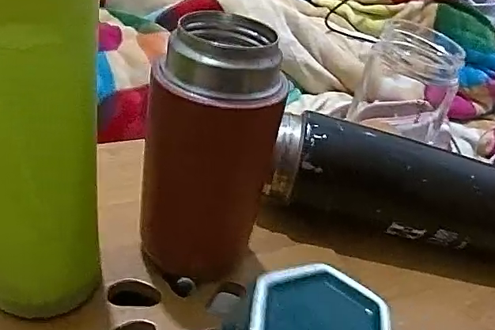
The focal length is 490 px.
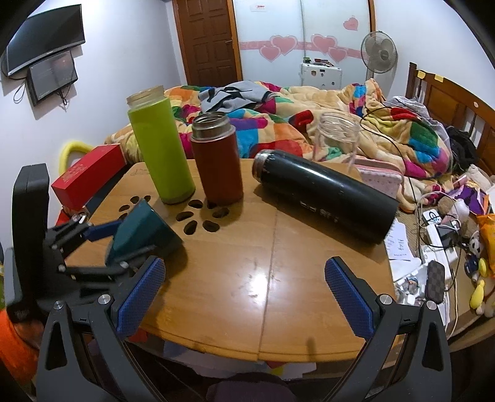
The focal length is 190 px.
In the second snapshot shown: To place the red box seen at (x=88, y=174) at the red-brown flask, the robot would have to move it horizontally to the right in the image.
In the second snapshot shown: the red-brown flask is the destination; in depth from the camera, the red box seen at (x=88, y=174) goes closer
